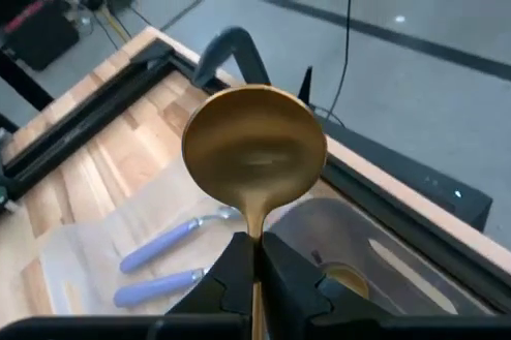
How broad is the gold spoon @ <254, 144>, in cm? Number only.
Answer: 4.1
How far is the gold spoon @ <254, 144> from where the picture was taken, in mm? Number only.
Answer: 108
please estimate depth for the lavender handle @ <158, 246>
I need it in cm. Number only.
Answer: 33.5
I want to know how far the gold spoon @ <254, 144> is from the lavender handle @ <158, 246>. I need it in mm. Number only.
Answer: 251
